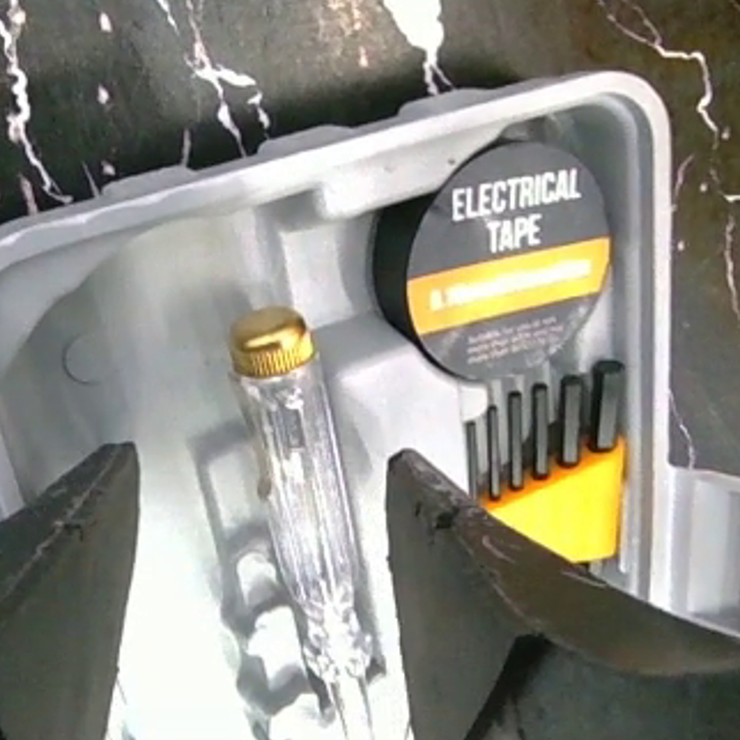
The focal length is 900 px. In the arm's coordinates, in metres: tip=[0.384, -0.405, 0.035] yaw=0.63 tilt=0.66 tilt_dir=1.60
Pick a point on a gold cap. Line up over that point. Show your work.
Gold cap: pixel (270, 336)
Spot straight below the gripper: (251, 459)
Offset right in the picture ≈ 0.001 m
Offset up in the picture ≈ 0.023 m
Picture right, in the arm's axes = (cos(yaw), sin(yaw)) = (cos(0.63), sin(0.63)) = (0.808, 0.589)
Picture up, in the arm's axes = (-sin(yaw), cos(yaw)) = (-0.589, 0.808)
Move = offset right × picture right + offset up × picture up = 0.001 × (0.808, 0.589) + 0.023 × (-0.589, 0.808) = (-0.013, 0.019) m
Target = tip + move = (0.384, -0.405) + (-0.013, 0.019) = (0.371, -0.386) m
Length of the move = √((-0.013)² + 0.019²) = 0.023 m
Lined up before the move (within 0.02 m)? 0.023 ≥ 0.02, so no
